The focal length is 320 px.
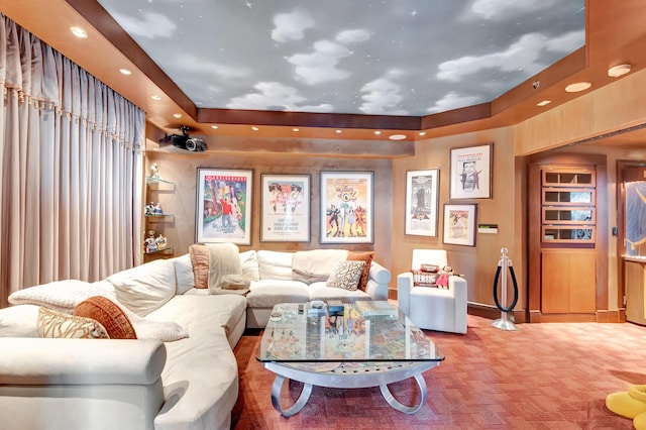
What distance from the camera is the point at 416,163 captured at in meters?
5.00

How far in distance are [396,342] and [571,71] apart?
270cm

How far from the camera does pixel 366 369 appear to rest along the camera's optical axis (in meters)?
2.10

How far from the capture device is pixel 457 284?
3.70 meters

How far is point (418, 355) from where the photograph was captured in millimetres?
2104

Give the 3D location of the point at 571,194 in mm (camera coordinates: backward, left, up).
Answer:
(-4223, -3334, 277)

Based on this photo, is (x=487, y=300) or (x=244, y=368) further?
(x=487, y=300)

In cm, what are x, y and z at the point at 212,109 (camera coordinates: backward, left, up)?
(-422, 148, 141)

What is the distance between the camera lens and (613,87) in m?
2.82

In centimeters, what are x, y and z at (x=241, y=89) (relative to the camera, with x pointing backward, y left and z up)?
(-354, 91, 141)

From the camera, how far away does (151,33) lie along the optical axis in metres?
2.50

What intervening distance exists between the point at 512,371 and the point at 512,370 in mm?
21

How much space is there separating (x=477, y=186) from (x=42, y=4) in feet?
15.2

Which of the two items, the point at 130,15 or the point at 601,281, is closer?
the point at 130,15

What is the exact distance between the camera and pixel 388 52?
9.00 feet

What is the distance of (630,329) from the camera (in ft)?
13.0

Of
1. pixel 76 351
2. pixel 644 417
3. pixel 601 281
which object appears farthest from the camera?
pixel 601 281

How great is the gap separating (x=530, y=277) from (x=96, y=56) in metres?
5.22

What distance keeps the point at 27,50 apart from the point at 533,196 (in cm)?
530

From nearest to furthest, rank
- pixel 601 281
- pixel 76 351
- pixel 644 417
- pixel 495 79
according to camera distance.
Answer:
pixel 76 351 → pixel 644 417 → pixel 495 79 → pixel 601 281

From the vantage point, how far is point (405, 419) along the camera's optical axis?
2.10m

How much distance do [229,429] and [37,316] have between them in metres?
1.23

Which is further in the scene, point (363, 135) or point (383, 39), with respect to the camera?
point (363, 135)
